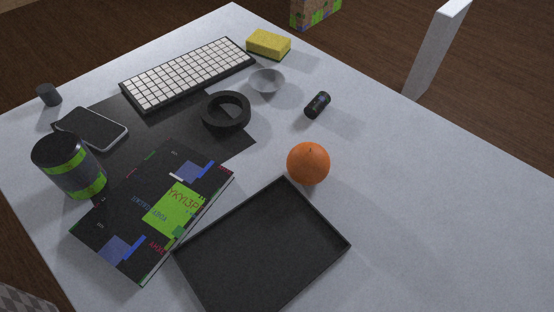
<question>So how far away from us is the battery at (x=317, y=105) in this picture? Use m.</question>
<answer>0.679 m</answer>
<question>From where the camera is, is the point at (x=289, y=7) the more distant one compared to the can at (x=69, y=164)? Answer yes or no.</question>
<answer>Yes</answer>
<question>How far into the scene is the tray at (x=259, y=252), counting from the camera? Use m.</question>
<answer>0.519 m</answer>
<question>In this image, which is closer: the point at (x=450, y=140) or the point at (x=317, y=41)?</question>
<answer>The point at (x=450, y=140)</answer>
